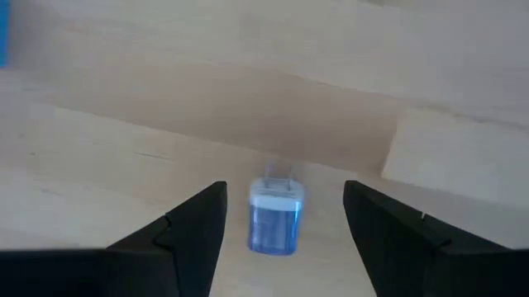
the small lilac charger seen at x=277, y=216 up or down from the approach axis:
down
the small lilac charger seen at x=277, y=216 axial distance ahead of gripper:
2.9 cm
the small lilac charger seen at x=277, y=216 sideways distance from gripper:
0.3 cm to the left
